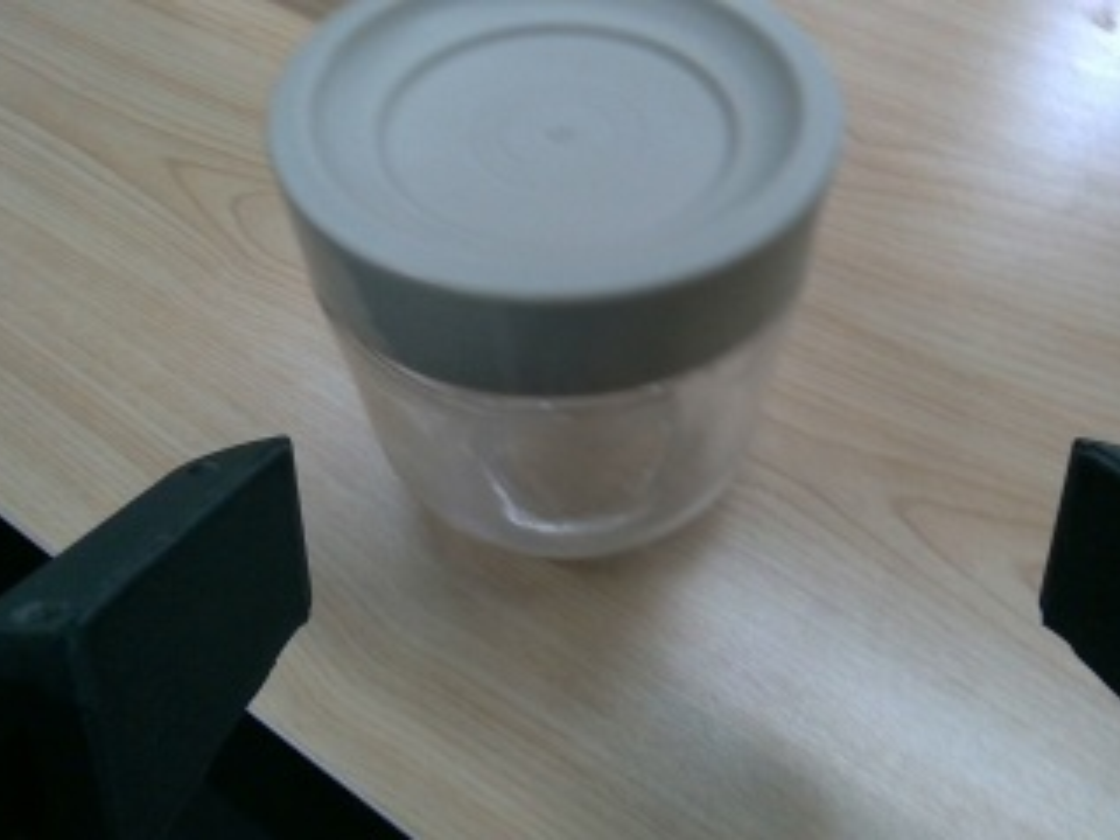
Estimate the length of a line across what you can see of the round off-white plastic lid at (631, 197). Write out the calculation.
Actual size ≈ 6.5 cm
Edge pixels: (288, 197), (820, 197)
Size in the image = 820 − 288 = 532 px
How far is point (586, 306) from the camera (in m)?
0.09
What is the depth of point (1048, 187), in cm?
22.6
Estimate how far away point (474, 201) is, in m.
0.10
